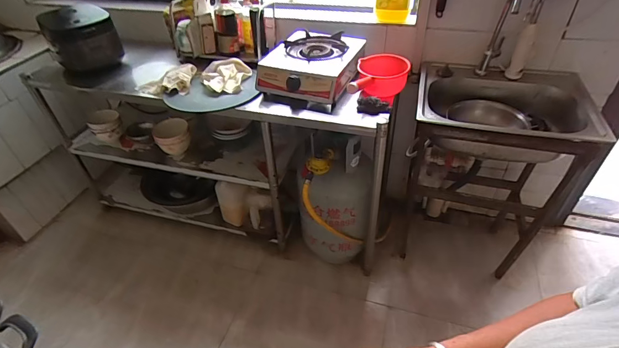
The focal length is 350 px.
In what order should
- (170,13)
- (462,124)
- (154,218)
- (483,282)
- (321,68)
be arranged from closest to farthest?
1. (462,124)
2. (321,68)
3. (170,13)
4. (483,282)
5. (154,218)

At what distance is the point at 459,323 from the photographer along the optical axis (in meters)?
1.428

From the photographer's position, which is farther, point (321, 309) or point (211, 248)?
point (211, 248)

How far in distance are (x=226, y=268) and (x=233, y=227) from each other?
7.41 inches

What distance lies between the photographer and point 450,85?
4.363 ft

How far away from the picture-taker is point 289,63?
3.878 feet

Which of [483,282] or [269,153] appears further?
[483,282]

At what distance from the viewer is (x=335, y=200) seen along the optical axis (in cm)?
131.9

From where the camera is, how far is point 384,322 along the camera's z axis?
1.410m

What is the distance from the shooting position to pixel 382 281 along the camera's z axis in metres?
1.571

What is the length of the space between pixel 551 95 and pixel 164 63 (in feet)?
5.021

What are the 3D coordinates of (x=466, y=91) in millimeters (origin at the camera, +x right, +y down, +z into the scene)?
(597, -314, 1330)

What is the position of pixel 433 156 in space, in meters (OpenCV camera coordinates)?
(0.574, -0.080, 1.621)

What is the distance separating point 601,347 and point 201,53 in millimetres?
1480

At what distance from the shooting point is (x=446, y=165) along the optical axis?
1657 mm

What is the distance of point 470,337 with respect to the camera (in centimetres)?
37.1

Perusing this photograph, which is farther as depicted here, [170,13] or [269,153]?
[170,13]

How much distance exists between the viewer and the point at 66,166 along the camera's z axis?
1898mm

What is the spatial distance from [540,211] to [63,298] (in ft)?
6.606

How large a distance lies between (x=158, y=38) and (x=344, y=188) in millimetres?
1125

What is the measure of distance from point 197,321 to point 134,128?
866 millimetres

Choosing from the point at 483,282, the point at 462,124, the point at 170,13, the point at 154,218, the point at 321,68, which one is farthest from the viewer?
the point at 154,218

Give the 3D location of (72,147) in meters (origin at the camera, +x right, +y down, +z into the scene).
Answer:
(-1.107, -0.123, 1.638)
